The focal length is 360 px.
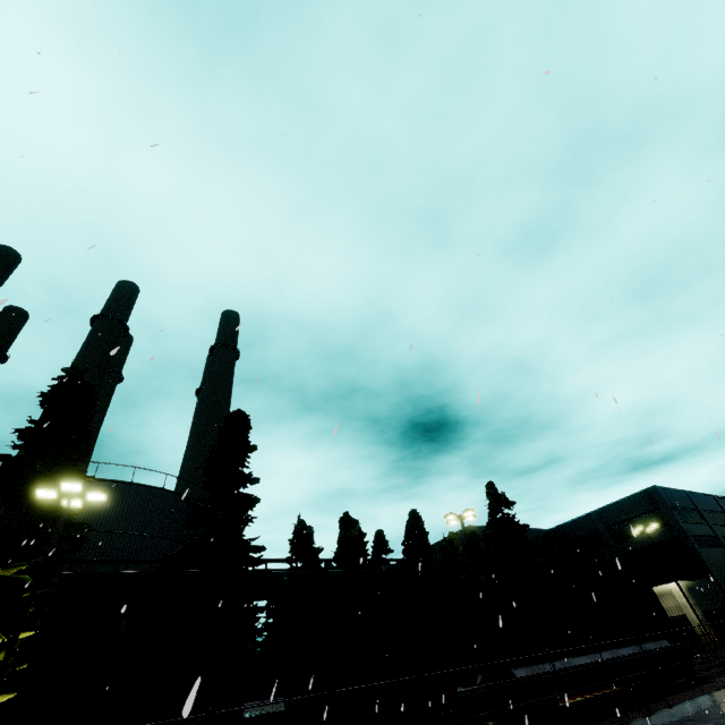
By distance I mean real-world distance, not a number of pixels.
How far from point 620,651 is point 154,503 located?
2626 cm

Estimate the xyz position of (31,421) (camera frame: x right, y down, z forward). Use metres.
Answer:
(-17.27, 3.10, 18.89)

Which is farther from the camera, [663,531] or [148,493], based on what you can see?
[663,531]

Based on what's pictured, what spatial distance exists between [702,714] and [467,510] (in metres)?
14.1

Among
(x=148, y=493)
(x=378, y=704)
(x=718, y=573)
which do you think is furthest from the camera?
(x=718, y=573)

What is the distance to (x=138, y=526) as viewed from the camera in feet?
74.4

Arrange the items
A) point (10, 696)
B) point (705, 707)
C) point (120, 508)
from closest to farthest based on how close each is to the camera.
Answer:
1. point (705, 707)
2. point (10, 696)
3. point (120, 508)

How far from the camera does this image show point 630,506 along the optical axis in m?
46.0

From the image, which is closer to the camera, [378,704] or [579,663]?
[378,704]

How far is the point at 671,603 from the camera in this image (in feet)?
113

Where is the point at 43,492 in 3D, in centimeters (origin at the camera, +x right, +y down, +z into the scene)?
(-1350, 549, 1534)

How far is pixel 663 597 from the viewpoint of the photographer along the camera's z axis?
3503cm

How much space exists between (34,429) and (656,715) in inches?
1150

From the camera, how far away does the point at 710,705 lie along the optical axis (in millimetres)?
12195

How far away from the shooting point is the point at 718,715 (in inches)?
424

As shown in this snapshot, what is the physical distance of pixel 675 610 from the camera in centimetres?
3406

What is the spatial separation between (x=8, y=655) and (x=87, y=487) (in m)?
11.4

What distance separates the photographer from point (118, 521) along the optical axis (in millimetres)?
22062

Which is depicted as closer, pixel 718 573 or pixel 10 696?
pixel 10 696

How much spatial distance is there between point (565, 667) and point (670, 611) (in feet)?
106

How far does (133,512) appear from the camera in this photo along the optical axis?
2283 cm

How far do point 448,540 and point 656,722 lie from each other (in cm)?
3269

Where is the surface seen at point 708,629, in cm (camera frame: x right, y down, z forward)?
(3051, 2352, 3195)
